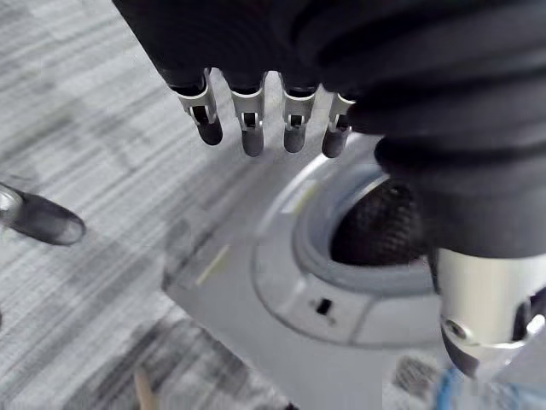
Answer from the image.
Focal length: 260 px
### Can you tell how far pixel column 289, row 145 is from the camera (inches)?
7.8 inches

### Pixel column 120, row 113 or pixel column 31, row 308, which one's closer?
pixel column 31, row 308

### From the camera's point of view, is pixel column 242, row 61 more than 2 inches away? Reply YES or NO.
YES

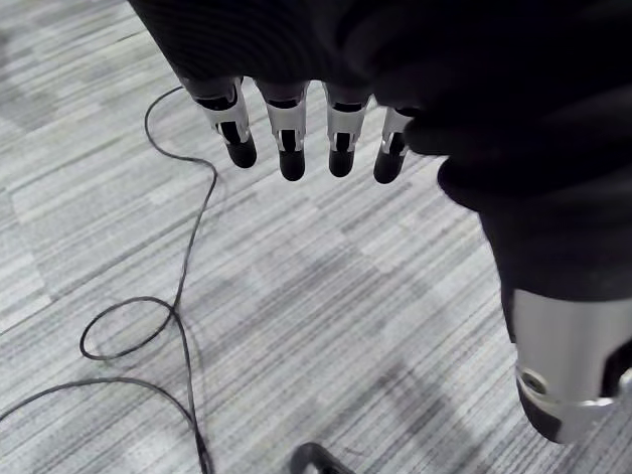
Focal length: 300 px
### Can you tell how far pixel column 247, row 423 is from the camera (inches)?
15.8 inches

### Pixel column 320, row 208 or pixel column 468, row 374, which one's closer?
pixel column 468, row 374

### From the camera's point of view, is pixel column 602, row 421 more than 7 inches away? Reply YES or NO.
YES

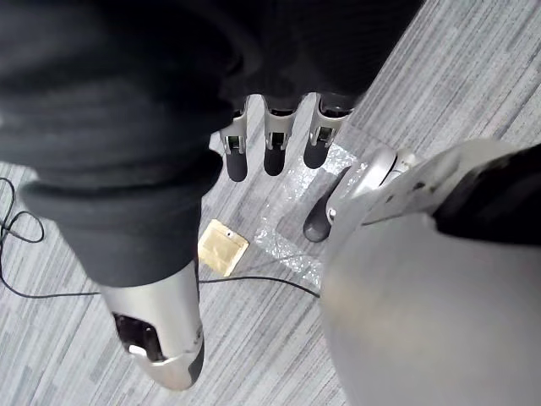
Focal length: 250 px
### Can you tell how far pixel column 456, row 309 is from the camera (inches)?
3.6 inches

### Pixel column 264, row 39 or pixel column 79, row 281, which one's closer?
pixel column 264, row 39

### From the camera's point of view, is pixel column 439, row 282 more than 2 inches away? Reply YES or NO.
YES

